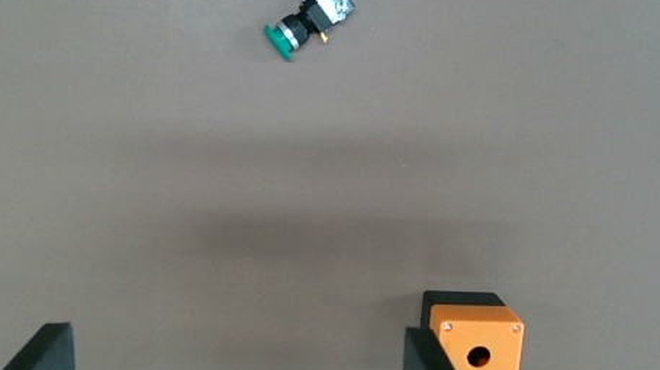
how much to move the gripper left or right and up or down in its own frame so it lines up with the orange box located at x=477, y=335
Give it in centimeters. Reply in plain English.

The in-plane displacement from the gripper axis to the orange box located at x=477, y=335 amounts to 19.5 centimeters to the right and 16.4 centimeters down.

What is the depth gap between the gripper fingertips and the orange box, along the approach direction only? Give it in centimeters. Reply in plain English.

For the fingertips to be even with the orange box, the arm must advance 32.9 centimeters.

